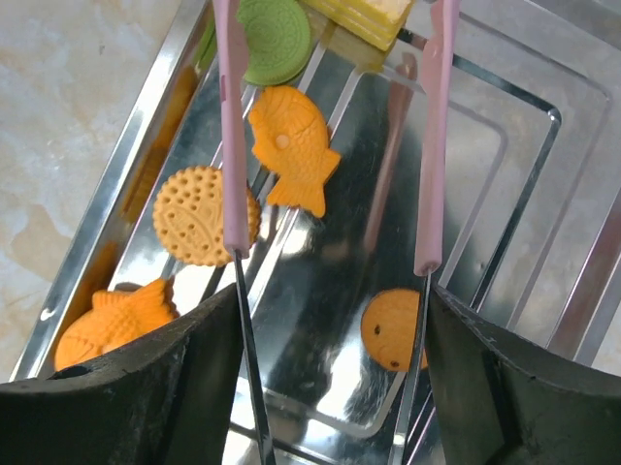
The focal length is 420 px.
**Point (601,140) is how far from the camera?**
Approximately 20.9 cm.

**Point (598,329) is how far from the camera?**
Approximately 20.3 cm.

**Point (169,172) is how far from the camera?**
Approximately 21.2 cm.

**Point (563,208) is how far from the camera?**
Approximately 21.0 cm.

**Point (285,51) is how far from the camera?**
Approximately 20.4 cm.

